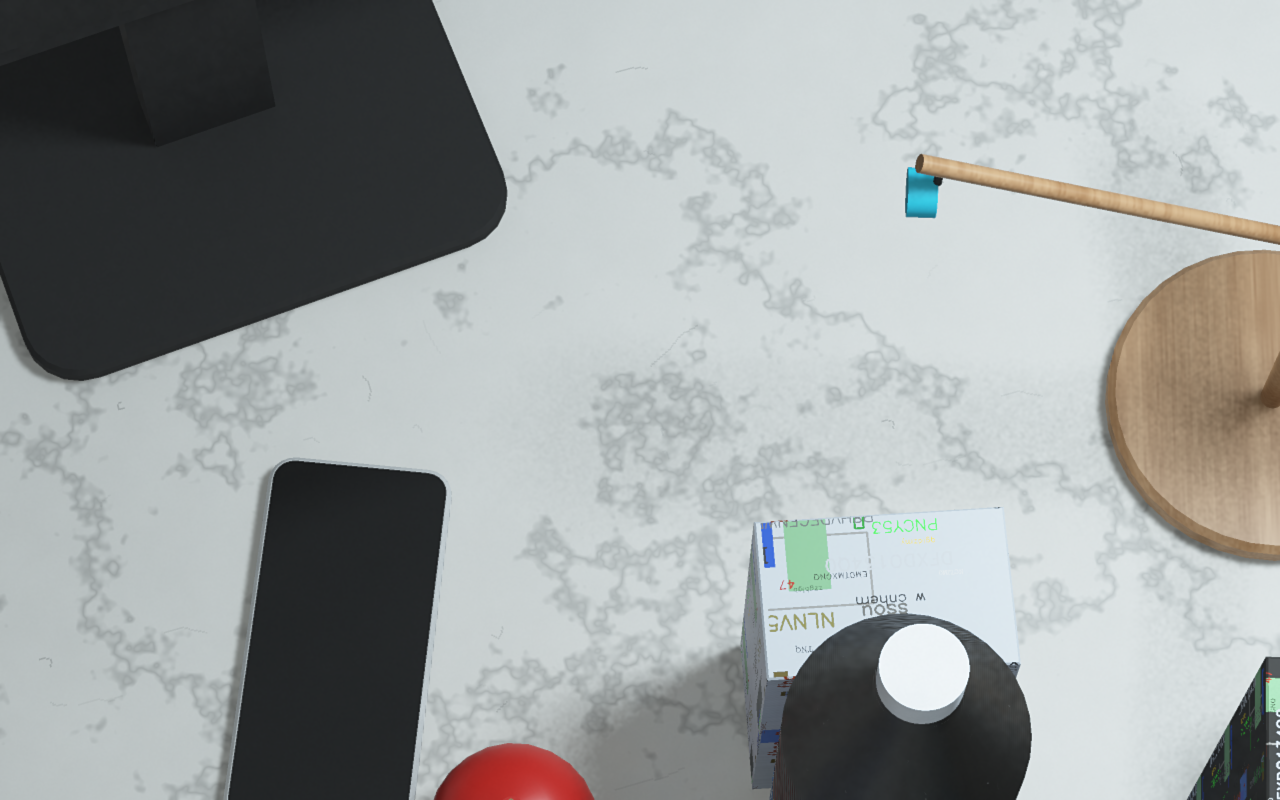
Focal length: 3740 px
Question: Where along the depth axis is the cap near (920, 195), counting from the camera? Round it. Write numbers in words.
Answer: Five feet

Question: If you measured from the camera, would the spot at pixel (178, 98) or the bottle near (903, 717) be closer?
Answer: The bottle near (903, 717)

Question: How far into the scene is the spot at pixel (672, 18), counting from the camera? Round it. Write numbers in words.
Answer: Five feet

